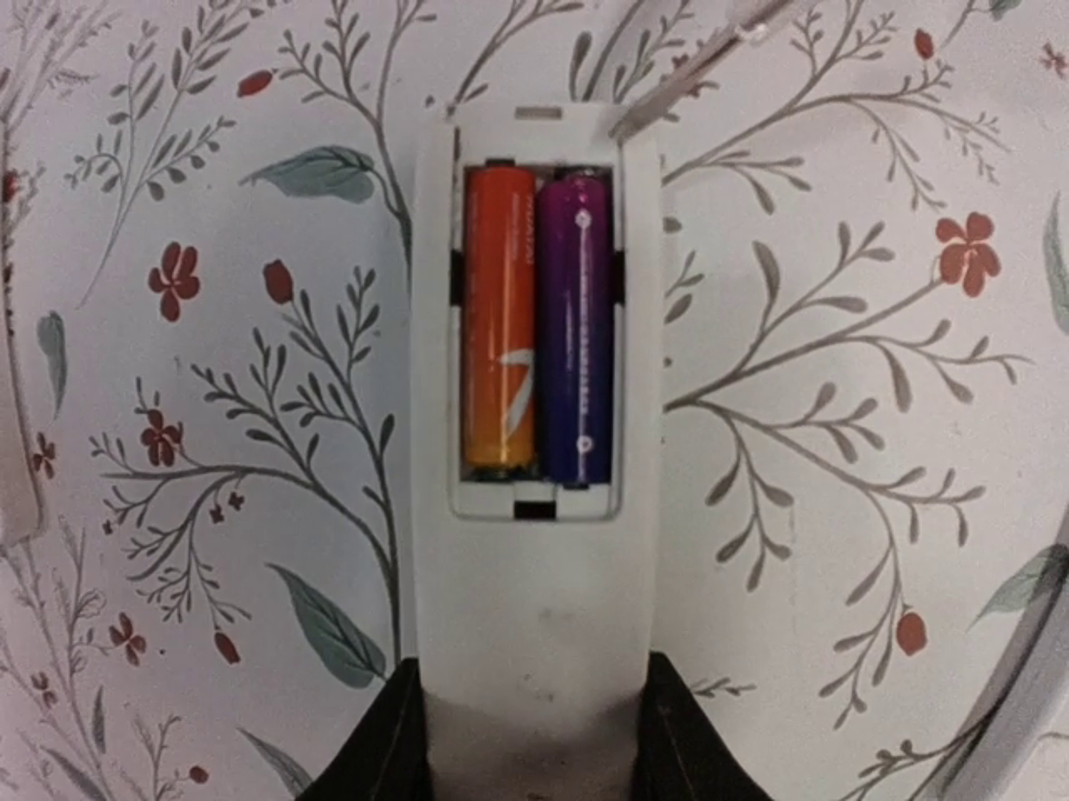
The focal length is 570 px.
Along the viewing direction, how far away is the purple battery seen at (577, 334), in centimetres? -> roughly 7.7cm
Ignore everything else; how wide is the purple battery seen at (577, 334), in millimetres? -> roughly 10mm
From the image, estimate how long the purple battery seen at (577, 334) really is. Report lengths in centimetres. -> roughly 4.4cm
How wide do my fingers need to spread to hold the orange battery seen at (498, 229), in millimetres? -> roughly 10mm
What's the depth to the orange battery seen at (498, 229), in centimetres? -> roughly 7.8cm
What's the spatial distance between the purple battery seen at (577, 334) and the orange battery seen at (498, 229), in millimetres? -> roughly 18mm
